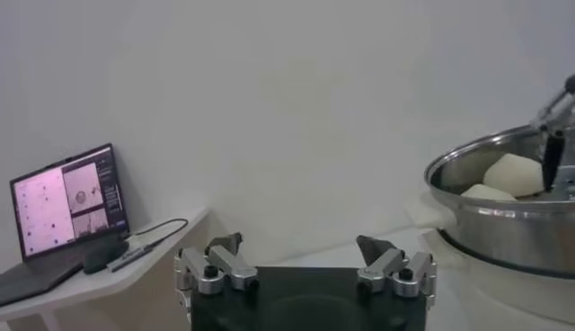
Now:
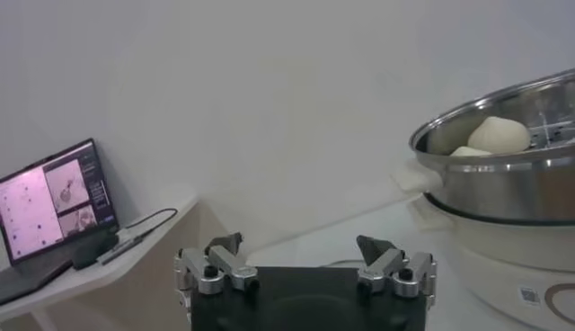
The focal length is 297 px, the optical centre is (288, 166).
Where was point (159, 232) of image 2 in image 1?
[169, 242]
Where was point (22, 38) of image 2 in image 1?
[55, 44]
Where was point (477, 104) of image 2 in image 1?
[494, 140]
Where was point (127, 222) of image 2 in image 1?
[137, 228]
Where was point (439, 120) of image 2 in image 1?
[455, 154]
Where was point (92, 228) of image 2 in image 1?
[103, 230]
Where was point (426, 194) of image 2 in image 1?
[439, 231]
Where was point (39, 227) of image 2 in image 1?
[53, 226]
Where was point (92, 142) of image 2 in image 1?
[110, 147]
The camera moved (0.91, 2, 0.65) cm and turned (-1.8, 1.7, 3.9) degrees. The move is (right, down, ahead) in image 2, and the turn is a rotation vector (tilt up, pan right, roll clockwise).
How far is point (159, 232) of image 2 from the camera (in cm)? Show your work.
Same point in image 1: (169, 242)
Lens distortion: small
With the camera's turn undone = (169, 242) rotated by (1.8, -1.7, -3.9) degrees = (165, 241)
Parallax in y = 241 − 232 = 9 px, too small to triangulate
Estimated depth ≈ 58.2 cm
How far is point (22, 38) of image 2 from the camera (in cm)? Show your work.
Same point in image 1: (55, 44)
Lens distortion: small
With the camera's turn undone = (55, 44) rotated by (1.8, -1.7, -3.9) degrees = (29, 47)
Parallax in y = 47 − 38 = 9 px, too small to triangulate
Estimated depth ≈ 74.2 cm
